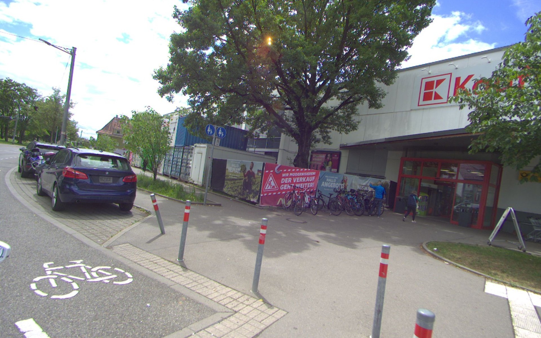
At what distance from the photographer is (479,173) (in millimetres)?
18026

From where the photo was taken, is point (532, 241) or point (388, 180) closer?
point (532, 241)

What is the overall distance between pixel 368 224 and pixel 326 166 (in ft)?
49.7

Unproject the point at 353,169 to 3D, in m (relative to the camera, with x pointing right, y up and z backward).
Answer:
(7.10, 0.59, -24.13)

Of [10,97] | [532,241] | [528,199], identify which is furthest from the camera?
[10,97]

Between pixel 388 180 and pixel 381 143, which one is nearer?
pixel 388 180

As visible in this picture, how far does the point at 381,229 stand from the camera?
35.2 ft

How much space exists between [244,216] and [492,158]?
51.5ft

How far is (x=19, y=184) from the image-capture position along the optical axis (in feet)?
34.7

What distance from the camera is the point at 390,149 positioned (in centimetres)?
2115

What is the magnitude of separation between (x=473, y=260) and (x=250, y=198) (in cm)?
887

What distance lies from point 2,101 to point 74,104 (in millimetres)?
76061

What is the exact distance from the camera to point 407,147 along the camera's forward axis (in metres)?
18.9

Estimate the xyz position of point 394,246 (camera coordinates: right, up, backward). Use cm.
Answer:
(341, -187, -775)

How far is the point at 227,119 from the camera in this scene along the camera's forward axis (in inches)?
550

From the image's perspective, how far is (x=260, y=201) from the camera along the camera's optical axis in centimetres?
1276

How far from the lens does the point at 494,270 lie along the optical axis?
20.3 feet

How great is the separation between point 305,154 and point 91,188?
552 inches

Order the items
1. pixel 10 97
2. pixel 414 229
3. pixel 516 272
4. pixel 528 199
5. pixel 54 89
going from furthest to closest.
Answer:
pixel 10 97
pixel 54 89
pixel 528 199
pixel 414 229
pixel 516 272

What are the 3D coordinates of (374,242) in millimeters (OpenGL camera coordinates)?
(2908, -1815, -7912)

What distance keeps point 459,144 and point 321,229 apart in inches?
459

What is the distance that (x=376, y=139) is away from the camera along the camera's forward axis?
22650 mm

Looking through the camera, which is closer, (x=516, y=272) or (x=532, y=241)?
(x=516, y=272)
